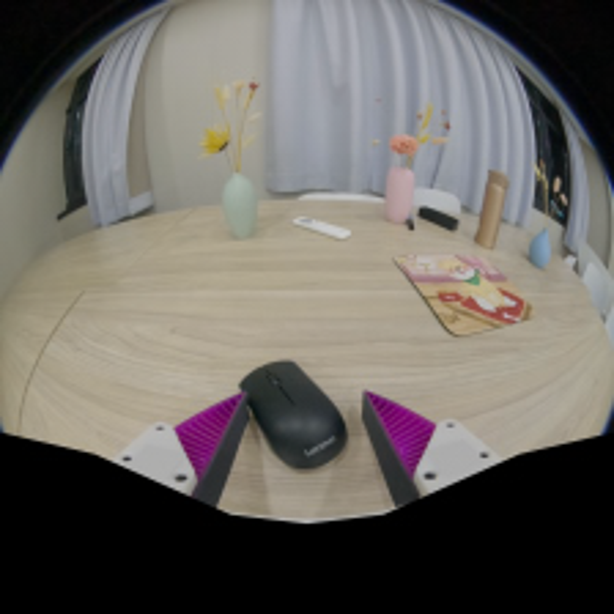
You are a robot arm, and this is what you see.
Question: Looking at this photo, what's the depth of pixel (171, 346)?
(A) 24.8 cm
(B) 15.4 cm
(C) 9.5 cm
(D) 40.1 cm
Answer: A

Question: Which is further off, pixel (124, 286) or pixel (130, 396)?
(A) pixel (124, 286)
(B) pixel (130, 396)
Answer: A

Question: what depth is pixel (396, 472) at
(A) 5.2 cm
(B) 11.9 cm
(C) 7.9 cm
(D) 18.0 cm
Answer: C

